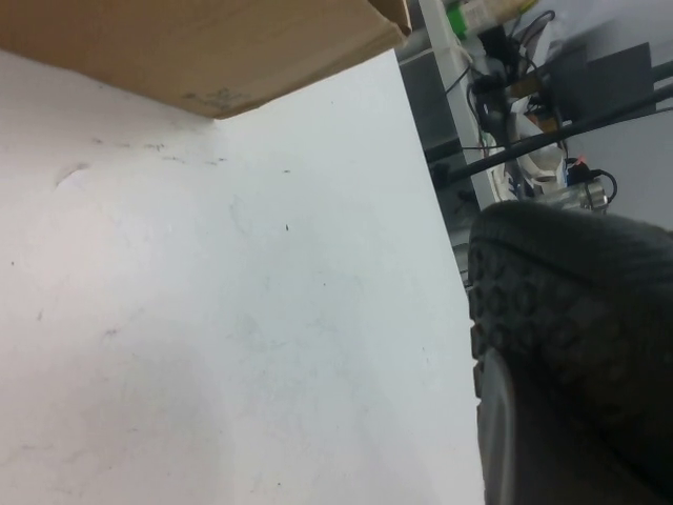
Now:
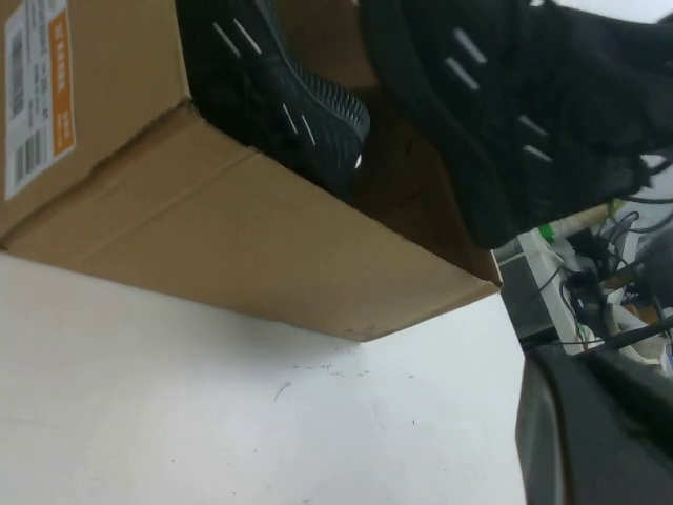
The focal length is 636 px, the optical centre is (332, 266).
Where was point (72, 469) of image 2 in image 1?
out of view
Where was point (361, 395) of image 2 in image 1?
[211, 189]
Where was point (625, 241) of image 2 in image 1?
[536, 44]
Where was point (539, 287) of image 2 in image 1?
[446, 89]
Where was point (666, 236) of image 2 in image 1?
[577, 40]
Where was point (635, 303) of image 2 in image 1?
[538, 115]
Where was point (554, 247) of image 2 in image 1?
[465, 45]
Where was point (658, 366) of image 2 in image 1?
[553, 178]
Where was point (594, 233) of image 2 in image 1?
[507, 33]
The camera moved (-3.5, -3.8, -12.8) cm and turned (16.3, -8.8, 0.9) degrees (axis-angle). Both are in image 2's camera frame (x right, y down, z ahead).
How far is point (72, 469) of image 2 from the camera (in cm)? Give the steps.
Match in image 1: out of view, so can't triangulate
Depth by eye ≈ 27.4 cm
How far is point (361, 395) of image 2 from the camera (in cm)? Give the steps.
Match in image 1: (211, 189)
Lens distortion: small
Without the rotation = (211, 189) rotated by (-16.3, 8.8, -0.9) degrees = (311, 373)
Parallax in x = 311 - 361 = -50 px
Pixels from centre = 311 - 332 = -21 px
Depth = (focal length × move right - pixels from centre × move ahead) / parallax = (636 × (-3.5) - (-21) × (-12.8)) / (-50) = (-2226 - 268.8) / (-50) = -2494.8 / (-50) = 49.9 cm
